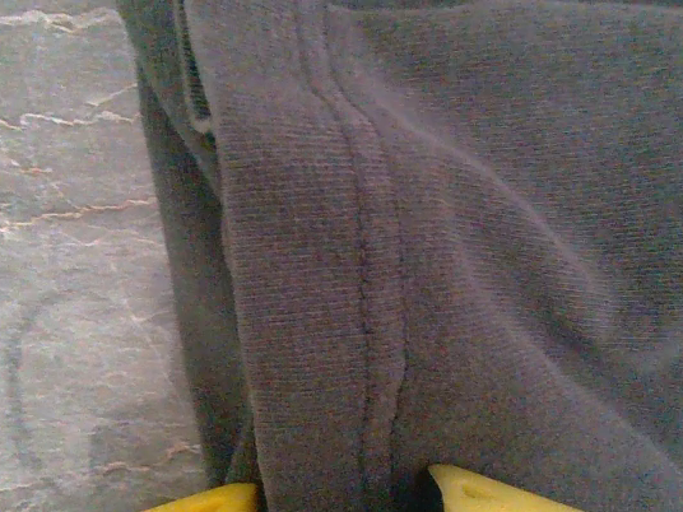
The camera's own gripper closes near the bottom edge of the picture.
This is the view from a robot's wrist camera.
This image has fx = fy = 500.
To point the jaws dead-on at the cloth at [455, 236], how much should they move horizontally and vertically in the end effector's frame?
2.1 centimetres right / 4.4 centimetres up

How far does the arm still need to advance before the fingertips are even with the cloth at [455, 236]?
1.8 centimetres

